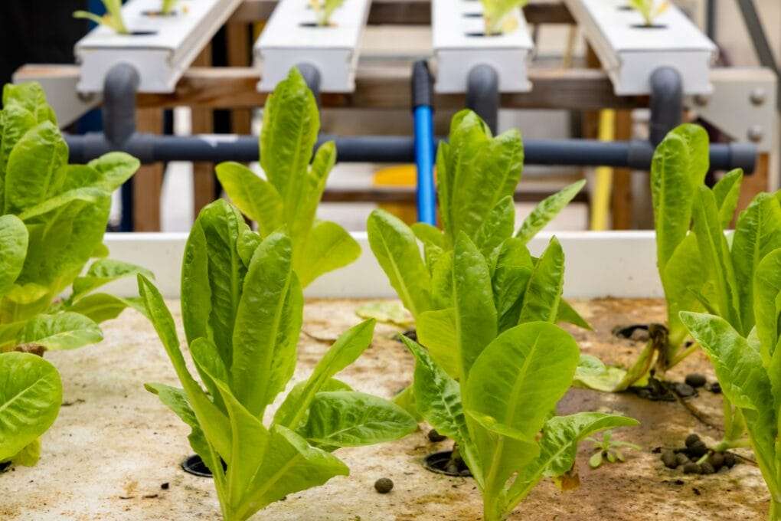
Teleop here, how wide is the leafy green vegetable located at (476,223) so I can set the jaws (m)?
Answer:
Around 0.18 meters, I'd say.
Tell me how wide the black pipe fitting located at (119,103) is. In m, please.
Answer:
Something like 0.04 meters.
Estimate the distance between the camera and the wooden slat located at (396,90). In m, please.
Answer:
The depth is 2.26 meters.
how long the gray pvc pipe located at (397,152) in real life
In m, please.
Answer:
Roughly 0.78 meters.
Who's closer to the camera, the black pipe fitting located at (119,103) or the white plastic grow tray located at (371,282)?
Answer:
Closer: the white plastic grow tray
Does the wooden slat located at (396,90) measure less than 0.092 meters from side to side?
Answer:
Yes.
How long is the black pipe fitting located at (119,103) please (m)?
Answer:
I'd put the black pipe fitting located at (119,103) at 0.10 meters.
